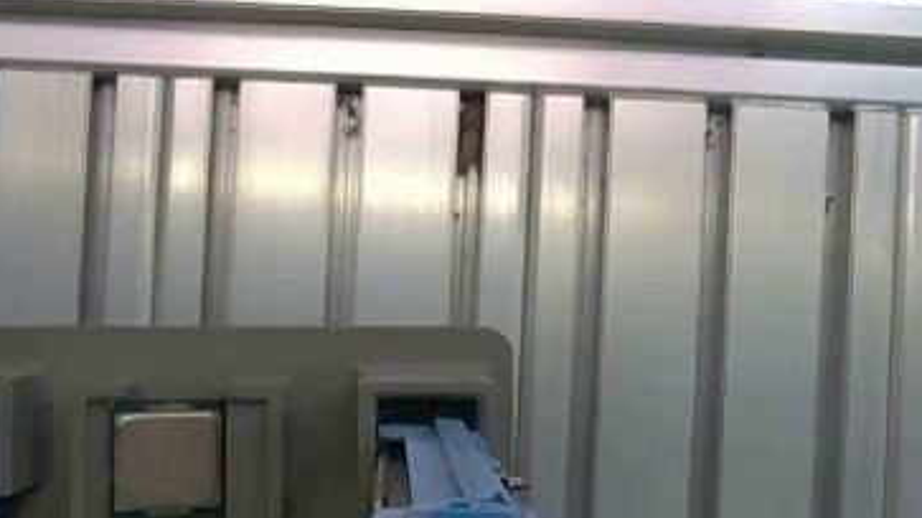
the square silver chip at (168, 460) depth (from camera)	31 centimeters
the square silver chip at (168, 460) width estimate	3 centimeters
